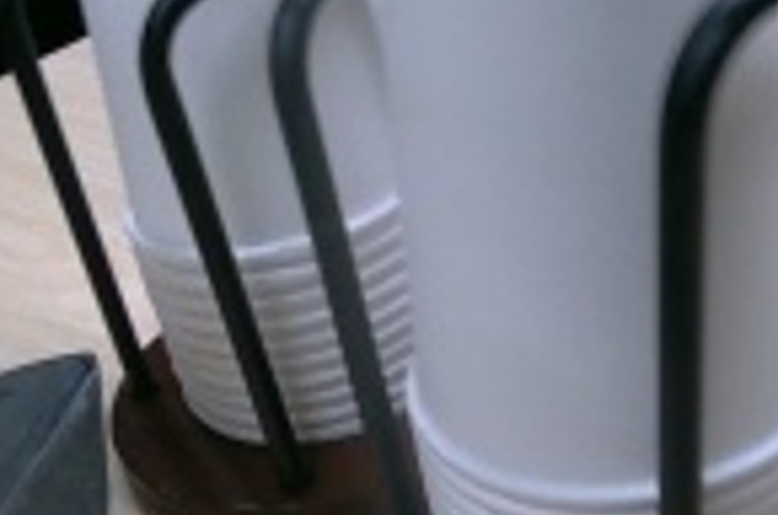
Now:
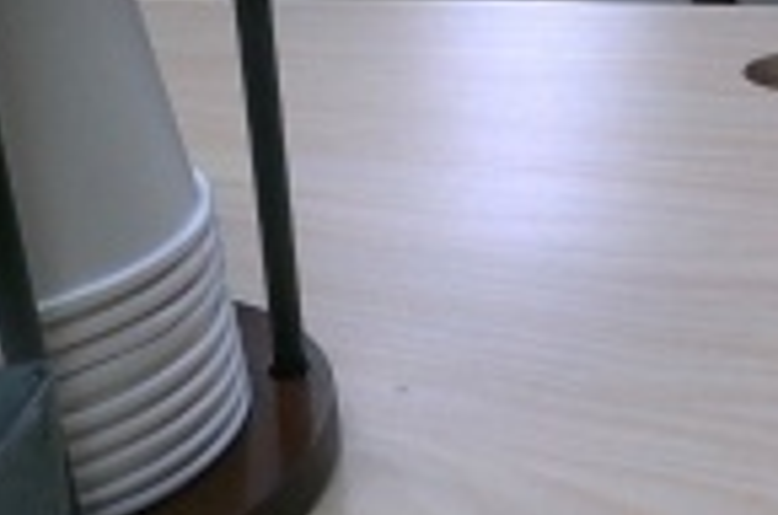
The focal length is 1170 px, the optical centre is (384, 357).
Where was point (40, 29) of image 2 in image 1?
[736, 216]
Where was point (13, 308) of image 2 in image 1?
[683, 496]
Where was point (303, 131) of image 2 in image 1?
out of view
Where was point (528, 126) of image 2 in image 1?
out of view
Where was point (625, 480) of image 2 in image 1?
out of view
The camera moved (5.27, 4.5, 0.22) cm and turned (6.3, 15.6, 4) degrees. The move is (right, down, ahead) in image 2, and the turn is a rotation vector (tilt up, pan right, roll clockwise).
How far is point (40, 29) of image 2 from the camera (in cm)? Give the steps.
Match in image 1: (736, 216)
Lens distortion: small
Without the rotation = (736, 216) rotated by (-6.3, -15.6, -4) degrees = (400, 337)
Parallax in x = 400 - 40 = 360 px
Pixels from centre = 400 - 384 = 16 px
Depth = (focal length × move right - pixels from centre × move ahead) / parallax = (1170 × 5.27 - 16 × 0.22) / 360 = (6165.9 - 3.52) / 360 = 6162.38 / 360 = 17.1 cm
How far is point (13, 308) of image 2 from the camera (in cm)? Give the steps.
Match in image 1: (683, 496)
Lens distortion: small
Without the rotation = (683, 496) rotated by (-6.3, -15.6, -4) degrees = (374, 613)
Parallax in x = 374 - 13 = 361 px
Pixels from centre = 374 - 384 = -10 px
Depth = (focal length × move right - pixels from centre × move ahead) / parallax = (1170 × 5.27 - (-10) × 0.22) / 361 = (6165.9 - (-2.2)) / 361 = 6168.1 / 361 = 17.1 cm
